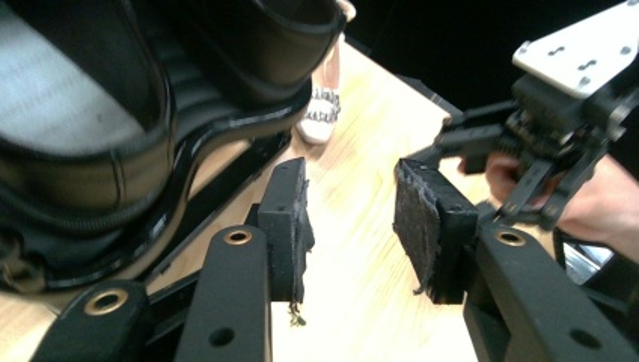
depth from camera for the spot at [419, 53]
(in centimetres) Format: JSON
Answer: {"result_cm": 109.5}
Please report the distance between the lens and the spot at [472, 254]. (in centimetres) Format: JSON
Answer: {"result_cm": 7.5}
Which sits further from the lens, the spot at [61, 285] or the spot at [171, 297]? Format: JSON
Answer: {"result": "spot at [61, 285]"}
